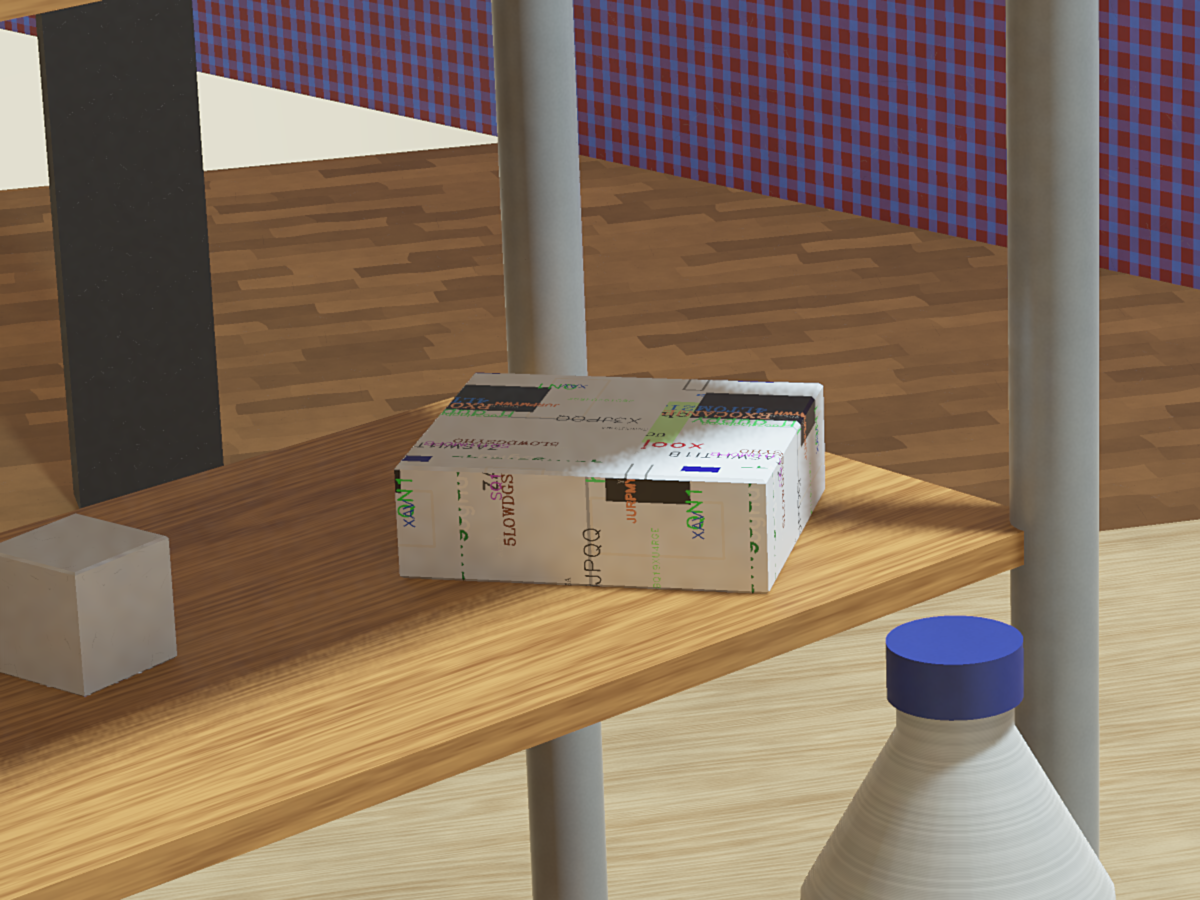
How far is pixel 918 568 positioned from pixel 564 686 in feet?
0.349

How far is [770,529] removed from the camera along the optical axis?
38.95 inches

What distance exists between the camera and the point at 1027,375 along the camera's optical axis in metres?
1.013

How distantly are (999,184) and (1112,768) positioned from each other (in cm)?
375.4

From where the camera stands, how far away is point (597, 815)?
1199mm

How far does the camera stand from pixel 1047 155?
39.11 inches

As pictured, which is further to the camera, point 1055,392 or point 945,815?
point 1055,392

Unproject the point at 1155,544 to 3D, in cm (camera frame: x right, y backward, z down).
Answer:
(20.3, -157.3, 3.5)

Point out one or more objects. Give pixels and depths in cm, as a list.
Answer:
- box [612, 482]: 99.0 cm

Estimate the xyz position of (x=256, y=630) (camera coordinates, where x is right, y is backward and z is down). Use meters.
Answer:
(-0.078, -0.981, 0.041)

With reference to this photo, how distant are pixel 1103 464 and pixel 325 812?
3.488 m

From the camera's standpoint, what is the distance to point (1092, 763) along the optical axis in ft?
3.429

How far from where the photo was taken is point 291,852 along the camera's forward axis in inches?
52.57

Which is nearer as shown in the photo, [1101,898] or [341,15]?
[1101,898]

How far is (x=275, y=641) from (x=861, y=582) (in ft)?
0.448

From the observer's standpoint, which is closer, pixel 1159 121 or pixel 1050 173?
pixel 1050 173

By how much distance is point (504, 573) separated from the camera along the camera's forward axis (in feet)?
3.292

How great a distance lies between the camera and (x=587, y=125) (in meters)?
5.581
